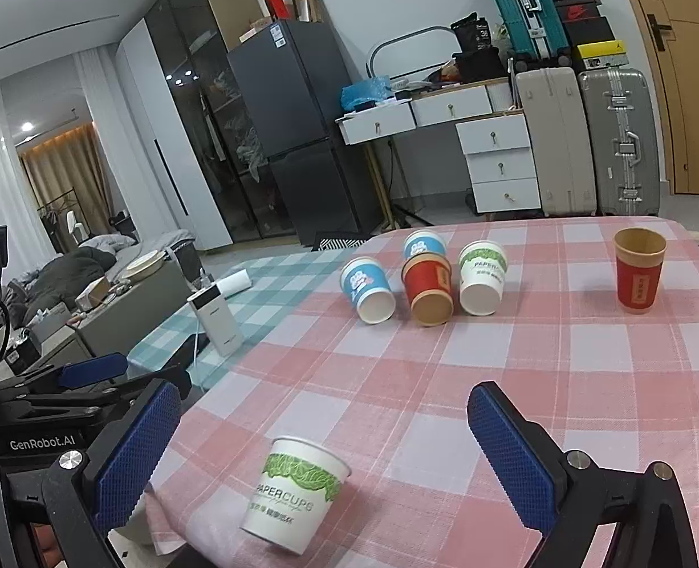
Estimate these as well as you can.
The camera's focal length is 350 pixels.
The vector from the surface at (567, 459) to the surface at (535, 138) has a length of one hundred seventy-three centimetres.
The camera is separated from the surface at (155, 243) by one hundred seventy-two centimetres.
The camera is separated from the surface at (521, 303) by forty-three centimetres.
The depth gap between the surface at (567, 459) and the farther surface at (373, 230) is two hundred twenty-two centimetres.
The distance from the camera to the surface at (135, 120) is two hundred seventy-three centimetres.
